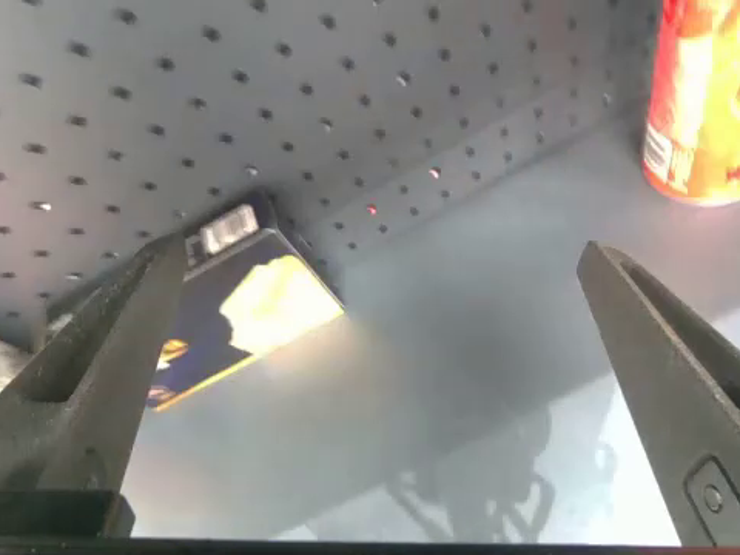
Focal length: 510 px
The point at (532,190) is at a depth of 36.4 cm.
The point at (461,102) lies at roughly 31.5 cm from the camera.
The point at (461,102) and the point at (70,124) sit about 21.6 cm from each other.
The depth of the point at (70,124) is 23.2 cm.
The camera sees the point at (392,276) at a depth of 36.7 cm.
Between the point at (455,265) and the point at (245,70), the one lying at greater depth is the point at (455,265).
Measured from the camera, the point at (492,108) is 32.6 cm away.
